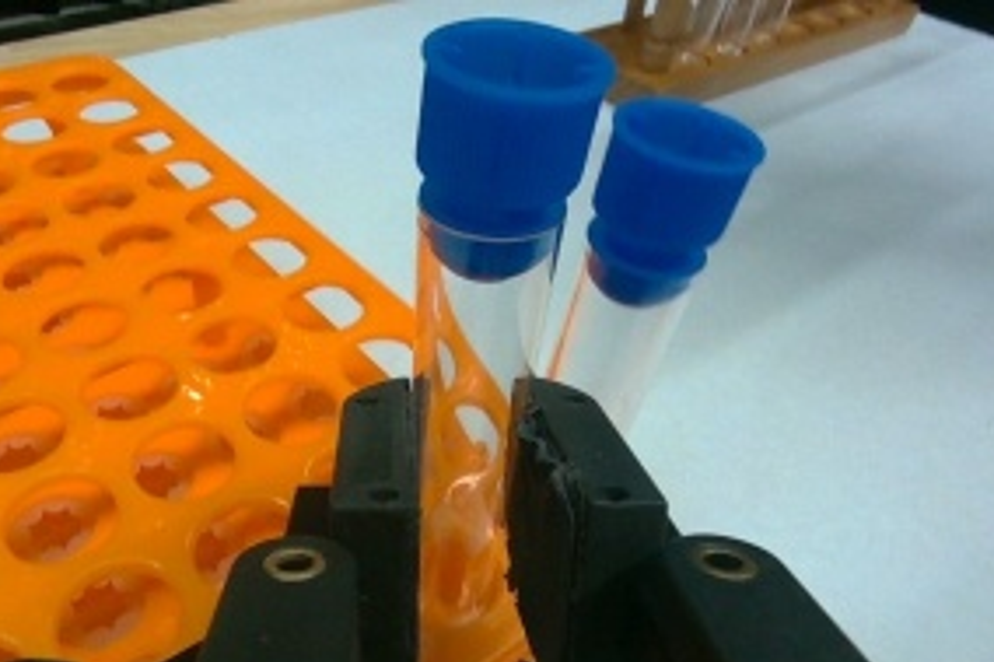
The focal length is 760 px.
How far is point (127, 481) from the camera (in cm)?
13.1
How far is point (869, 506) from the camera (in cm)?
20.1
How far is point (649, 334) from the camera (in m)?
0.098
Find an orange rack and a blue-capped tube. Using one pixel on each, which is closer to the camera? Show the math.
Orange rack: at (43, 338), depth ≈ 15.5 cm
Blue-capped tube: at (684, 159), depth ≈ 7.8 cm
Comparison: 7.8 < 15.5
Answer: blue-capped tube
